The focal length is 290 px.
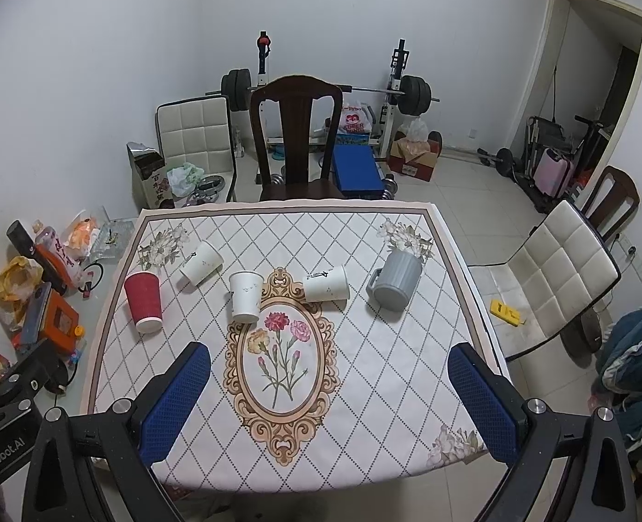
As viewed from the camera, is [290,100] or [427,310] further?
[290,100]

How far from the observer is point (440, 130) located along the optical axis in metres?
2.379

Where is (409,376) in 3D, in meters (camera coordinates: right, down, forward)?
(0.168, 0.220, 0.495)

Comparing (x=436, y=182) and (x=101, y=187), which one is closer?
(x=101, y=187)

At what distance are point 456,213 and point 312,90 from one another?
1.426 meters

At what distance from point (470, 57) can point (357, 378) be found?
267.2 centimetres

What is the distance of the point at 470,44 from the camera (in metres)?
1.661

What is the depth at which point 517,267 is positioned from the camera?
101.3 cm

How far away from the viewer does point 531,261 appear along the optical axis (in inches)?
36.93

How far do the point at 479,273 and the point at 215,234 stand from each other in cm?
100.6

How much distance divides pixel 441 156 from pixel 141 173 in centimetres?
259.4

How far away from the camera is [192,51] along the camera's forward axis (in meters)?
1.434

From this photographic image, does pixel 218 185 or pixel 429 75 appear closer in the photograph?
pixel 218 185

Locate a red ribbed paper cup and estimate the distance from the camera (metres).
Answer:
(144, 301), 0.495 metres

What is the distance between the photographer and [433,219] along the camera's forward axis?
785 mm

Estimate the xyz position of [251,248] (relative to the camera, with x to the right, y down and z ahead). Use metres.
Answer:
(-0.168, -0.029, 0.680)

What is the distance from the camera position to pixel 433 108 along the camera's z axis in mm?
2203

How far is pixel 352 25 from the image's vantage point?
62.73 inches

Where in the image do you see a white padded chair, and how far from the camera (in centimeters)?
[558,273], 80.7 centimeters

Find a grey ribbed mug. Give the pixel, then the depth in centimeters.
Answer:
[396,280], 54.5 centimeters
